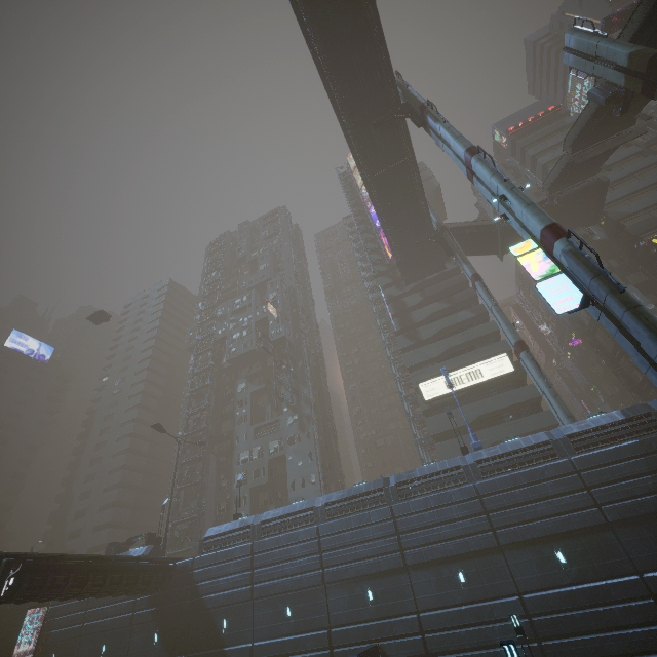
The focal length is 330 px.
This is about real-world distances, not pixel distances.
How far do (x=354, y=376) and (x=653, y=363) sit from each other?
2614 inches

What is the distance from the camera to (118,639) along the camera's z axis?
27266 millimetres

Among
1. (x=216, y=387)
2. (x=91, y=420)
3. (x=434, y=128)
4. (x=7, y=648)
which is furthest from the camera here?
(x=91, y=420)

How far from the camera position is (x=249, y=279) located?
231 feet

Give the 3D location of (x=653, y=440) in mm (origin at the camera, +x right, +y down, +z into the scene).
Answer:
(19256, 6662, 19469)

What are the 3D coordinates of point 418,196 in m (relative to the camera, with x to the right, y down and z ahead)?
(10.34, -15.18, 37.81)

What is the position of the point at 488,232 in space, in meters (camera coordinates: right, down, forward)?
(19.65, -11.82, 40.44)

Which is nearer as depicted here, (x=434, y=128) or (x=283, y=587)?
(x=283, y=587)

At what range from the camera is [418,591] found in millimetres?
20562

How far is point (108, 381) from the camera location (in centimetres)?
7575

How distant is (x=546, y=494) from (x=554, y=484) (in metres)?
0.83

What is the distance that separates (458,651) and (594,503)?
450 inches

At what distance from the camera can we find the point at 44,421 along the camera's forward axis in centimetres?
7781

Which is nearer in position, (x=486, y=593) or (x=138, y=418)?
(x=486, y=593)

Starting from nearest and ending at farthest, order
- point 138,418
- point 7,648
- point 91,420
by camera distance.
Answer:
point 7,648, point 138,418, point 91,420

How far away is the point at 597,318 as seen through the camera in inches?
556

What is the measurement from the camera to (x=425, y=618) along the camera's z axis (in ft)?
64.3

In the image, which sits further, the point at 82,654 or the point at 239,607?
the point at 82,654

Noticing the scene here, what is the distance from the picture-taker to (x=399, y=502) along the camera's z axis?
23906 mm

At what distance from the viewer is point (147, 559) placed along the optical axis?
2669 centimetres

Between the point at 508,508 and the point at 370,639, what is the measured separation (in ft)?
38.5

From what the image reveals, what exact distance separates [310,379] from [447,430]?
77.4ft

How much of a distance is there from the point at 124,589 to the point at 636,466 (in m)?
35.7
